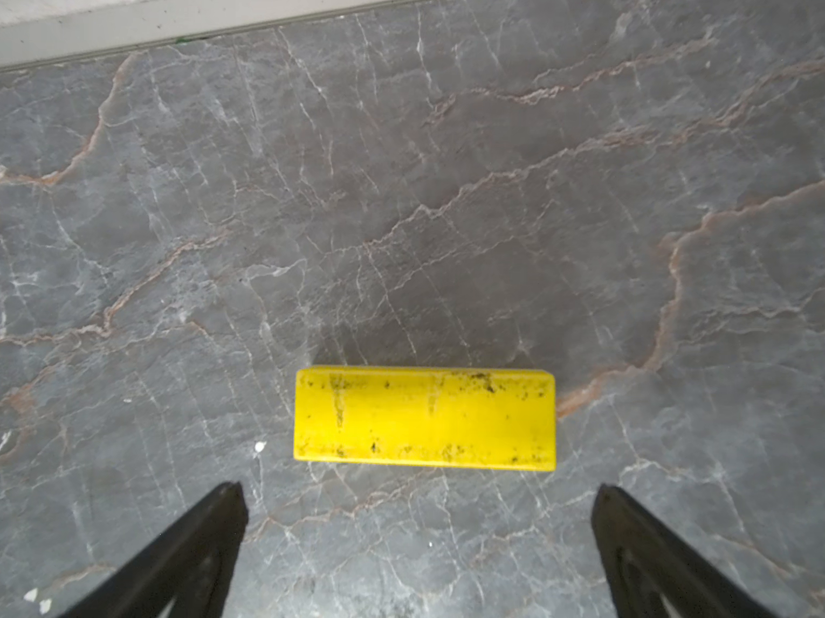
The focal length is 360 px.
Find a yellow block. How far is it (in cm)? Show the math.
Pixel: (373, 414)
Edges: (295, 410), (554, 421)
Span in the image = √((554 − 295)² + (421 − 410)²) = 259 px
Physical span ≈ 8.9 cm
Depth = focal length × physical span ÷ span in the image = 360 × 8.9 ÷ 259 = 12.4 cm
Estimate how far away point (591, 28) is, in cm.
14.3
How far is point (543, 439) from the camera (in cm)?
12.1
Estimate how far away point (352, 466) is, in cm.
14.0
